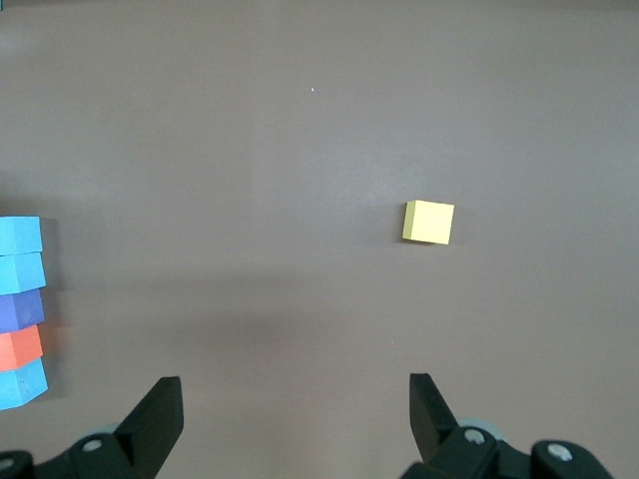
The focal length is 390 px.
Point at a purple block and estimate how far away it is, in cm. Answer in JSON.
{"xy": [21, 309], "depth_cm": 60.6}
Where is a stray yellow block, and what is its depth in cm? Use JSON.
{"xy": [429, 220], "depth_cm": 59.6}
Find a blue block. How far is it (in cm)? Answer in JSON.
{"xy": [21, 239], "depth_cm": 59.9}
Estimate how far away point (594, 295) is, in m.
0.669
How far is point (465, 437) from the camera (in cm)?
10.4
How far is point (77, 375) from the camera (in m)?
0.667
